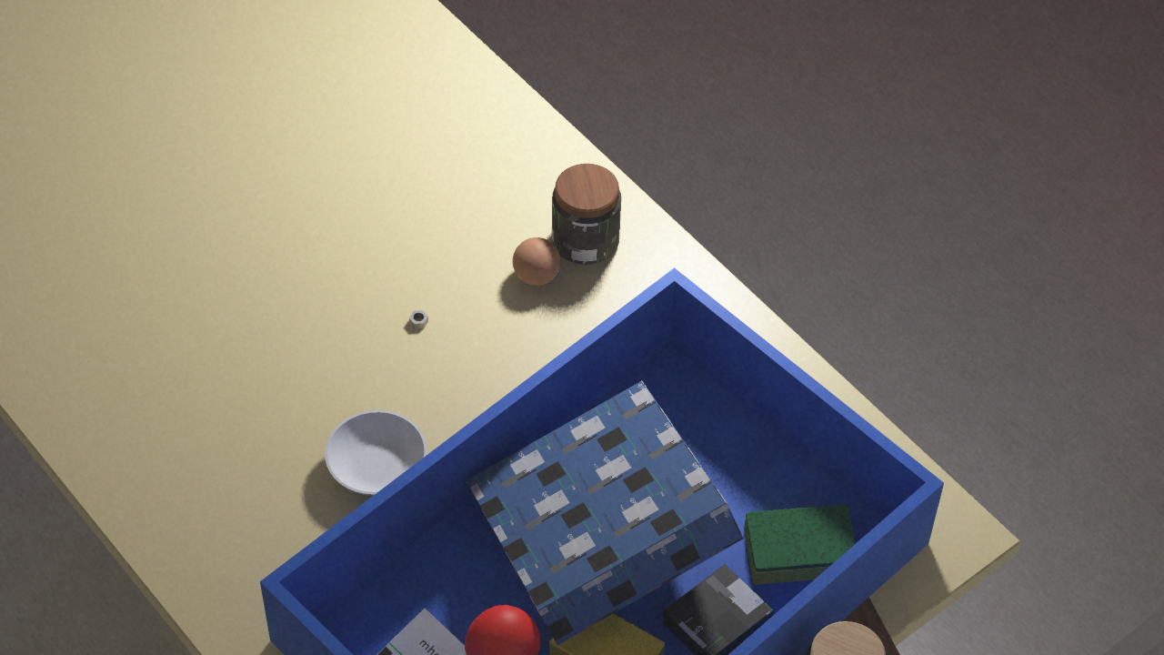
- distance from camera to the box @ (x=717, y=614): 2.5 m
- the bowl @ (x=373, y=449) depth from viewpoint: 2.6 m
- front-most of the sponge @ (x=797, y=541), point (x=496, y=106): the sponge @ (x=797, y=541)
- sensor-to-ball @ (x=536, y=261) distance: 2.7 m
